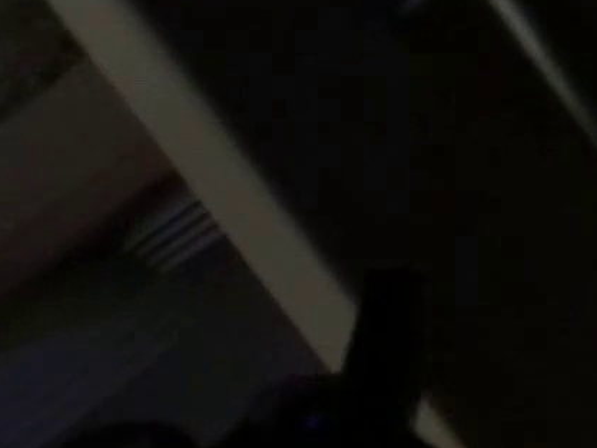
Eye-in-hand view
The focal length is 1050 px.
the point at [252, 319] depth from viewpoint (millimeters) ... 819
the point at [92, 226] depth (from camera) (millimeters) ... 567
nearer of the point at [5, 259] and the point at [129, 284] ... point at [5, 259]
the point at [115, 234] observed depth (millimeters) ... 602
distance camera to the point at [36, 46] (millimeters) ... 847
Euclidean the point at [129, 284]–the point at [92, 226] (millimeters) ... 148
